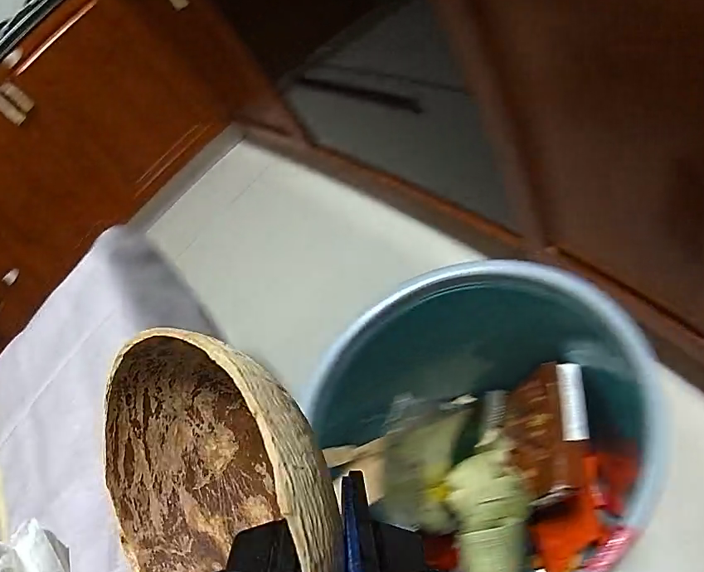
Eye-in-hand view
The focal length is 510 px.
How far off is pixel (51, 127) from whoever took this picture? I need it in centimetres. Roughly 119.1 centimetres.
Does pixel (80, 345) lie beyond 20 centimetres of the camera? Yes.
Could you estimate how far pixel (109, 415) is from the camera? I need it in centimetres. Roughly 14.5 centimetres.
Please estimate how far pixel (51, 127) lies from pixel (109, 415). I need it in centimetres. Roughly 137.6 centimetres.
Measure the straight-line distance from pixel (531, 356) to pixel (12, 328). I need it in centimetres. Roughly 152.6 centimetres.
